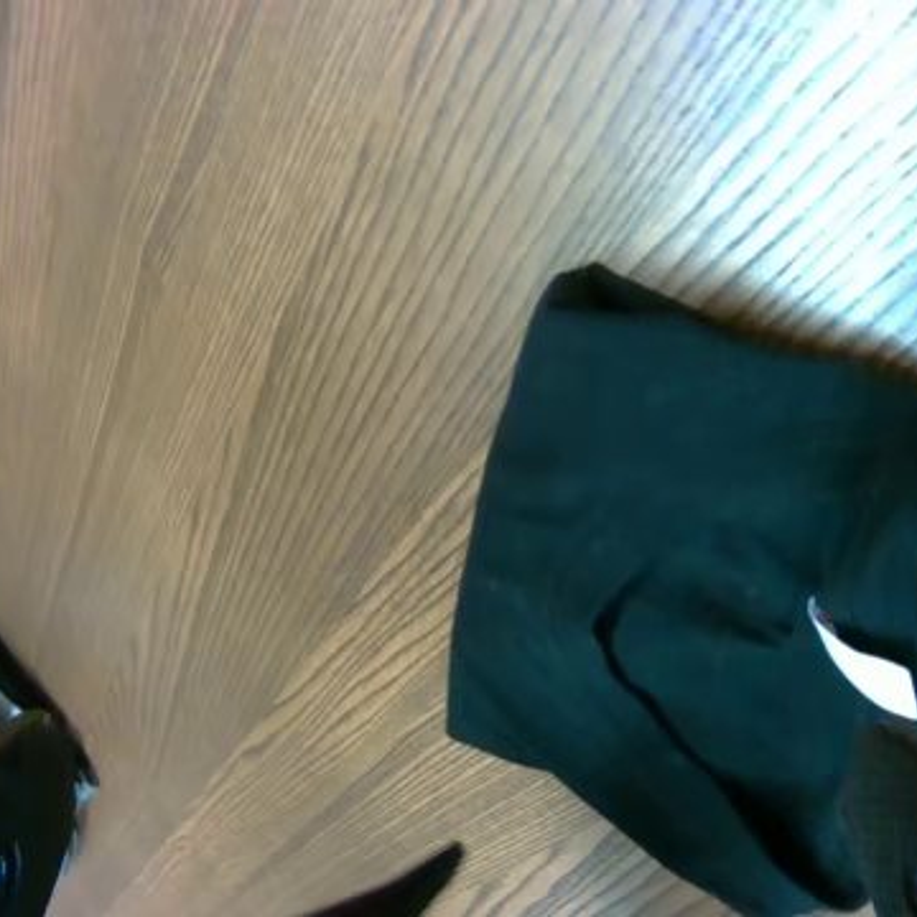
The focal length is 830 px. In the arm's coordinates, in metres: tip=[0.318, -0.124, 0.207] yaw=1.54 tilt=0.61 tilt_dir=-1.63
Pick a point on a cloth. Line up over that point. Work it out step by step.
Cloth: pixel (734, 480)
Going straight down, the gripper lands at: (839, 359)
Error right in the image ≈ -0.020 m
Error up in the image ≈ -0.038 m
Image right, in the arm's axes = (cos(yaw), sin(yaw)) = (cos(1.54), sin(1.54)) = (0.031, 1.000)
Image up, in the arm's axes = (-sin(yaw), cos(yaw)) = (-1.000, 0.031)
Move = error right · image right + error up · image up = -0.020 · (0.031, 1.000) + (-0.038) · (-1.000, 0.031) = (0.037, -0.021) m
New position = tip + move = (0.318, -0.124) + (0.037, -0.021) = (0.355, -0.145) m
Distance to move = √(0.037² + (-0.021)²) = 0.043 m
Lined up already (within 0.02 m)? 0.043 ≥ 0.02, so no
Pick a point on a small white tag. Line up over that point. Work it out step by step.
Small white tag: pixel (877, 676)
Going straight down, the gripper lands at: (839, 359)
Error right in the image ≈ 0.031 m
Error up in the image ≈ -0.076 m
Image right, in the arm's axes = (cos(yaw), sin(yaw)) = (cos(1.54), sin(1.54)) = (0.031, 1.000)
Image up, in the arm's axes = (-sin(yaw), cos(yaw)) = (-1.000, 0.031)
Move = error right · image right + error up · image up = 0.031 · (0.031, 1.000) + (-0.076) · (-1.000, 0.031) = (0.077, 0.029) m
New position = tip + move = (0.318, -0.124) + (0.077, 0.029) = (0.395, -0.095) m
Distance to move = √(0.077² + 0.029²) = 0.082 m
Lined up already (within 0.02 m)? 0.082 ≥ 0.02, so no
